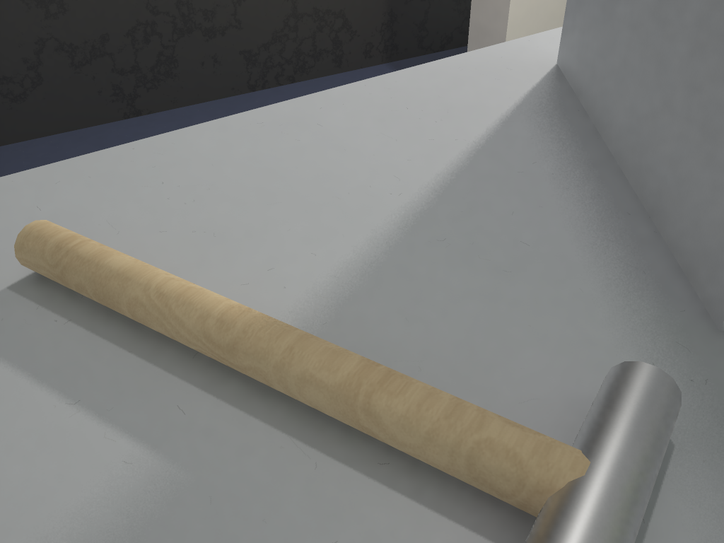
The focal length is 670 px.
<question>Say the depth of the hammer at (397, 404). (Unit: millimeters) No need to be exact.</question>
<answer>226 millimetres</answer>
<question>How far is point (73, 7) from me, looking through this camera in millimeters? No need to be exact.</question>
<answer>2493 millimetres</answer>
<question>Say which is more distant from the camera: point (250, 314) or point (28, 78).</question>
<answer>point (28, 78)</answer>
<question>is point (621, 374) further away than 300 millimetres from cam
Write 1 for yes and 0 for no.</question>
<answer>0</answer>
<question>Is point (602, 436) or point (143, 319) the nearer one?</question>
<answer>point (602, 436)</answer>
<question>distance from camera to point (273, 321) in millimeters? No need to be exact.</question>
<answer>261 millimetres</answer>
